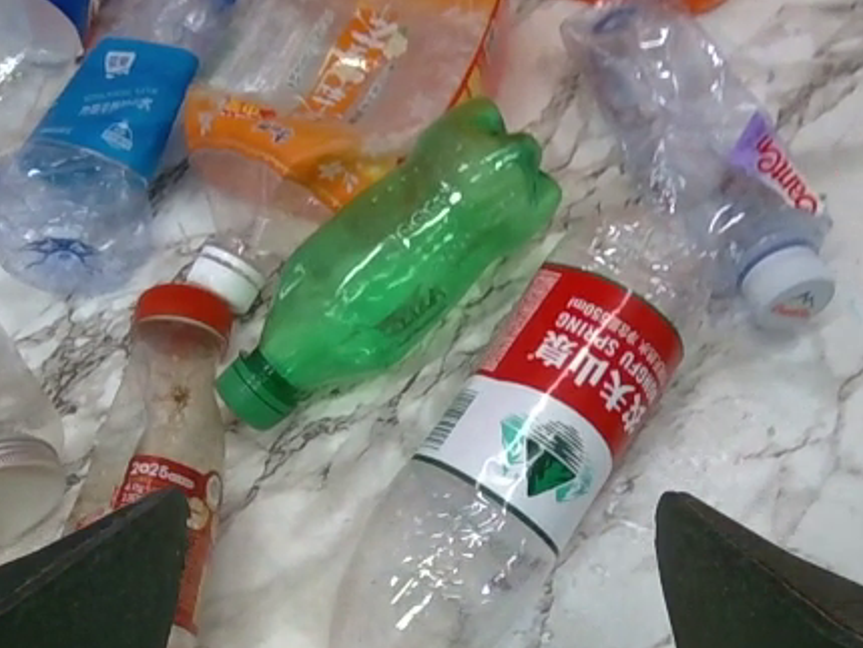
Operator: If this picture were rotated 180 degrees, would the green cap at pixel (255, 392) end up to the left or right of the blue-capped bottle at pixel (69, 201)?
(A) left (B) right
Robot: A
Operator: If this photo were mirrored left-to-right, would the green cap at pixel (255, 392) then appear to the left of the blue-capped bottle at pixel (69, 201)?
(A) no (B) yes
Robot: B
Operator: In pixel coordinates where y counts downward from the top row, which of the green bottle at pixel (372, 281) or the green cap at pixel (255, 392) has the smaller y value?
(A) the green cap (B) the green bottle
Robot: B
Operator: If you moved each item into the custom-cut foam slot meant for the other, which would drop in easily, the green bottle at pixel (372, 281) or the green cap at pixel (255, 392)?
(A) the green cap (B) the green bottle
Robot: A
Operator: If the photo is cropped starting at the lower edge, would the green cap at pixel (255, 392) be removed before the blue-capped bottle at pixel (69, 201)?
(A) yes (B) no
Robot: A
